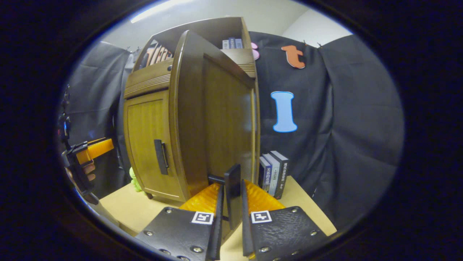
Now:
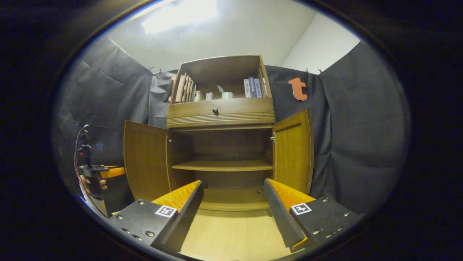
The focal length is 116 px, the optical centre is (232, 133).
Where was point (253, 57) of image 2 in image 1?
[233, 18]
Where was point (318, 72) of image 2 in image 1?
[317, 46]
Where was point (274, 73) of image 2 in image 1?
[264, 38]
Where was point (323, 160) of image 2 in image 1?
[322, 140]
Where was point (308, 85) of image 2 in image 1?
[306, 54]
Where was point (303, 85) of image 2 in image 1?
[299, 53]
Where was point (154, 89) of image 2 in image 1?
[129, 66]
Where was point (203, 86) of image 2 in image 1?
hidden
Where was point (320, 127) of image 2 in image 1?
[320, 100]
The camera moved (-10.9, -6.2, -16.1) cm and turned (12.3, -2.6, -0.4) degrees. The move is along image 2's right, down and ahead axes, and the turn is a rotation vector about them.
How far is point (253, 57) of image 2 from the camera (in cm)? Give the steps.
Match in image 1: (233, 18)
Lens distortion: too large to triangulate
Depth ≈ 61.4 cm
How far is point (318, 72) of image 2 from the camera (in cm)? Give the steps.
Match in image 1: (317, 46)
Lens distortion: too large to triangulate
Depth ≈ 92.0 cm
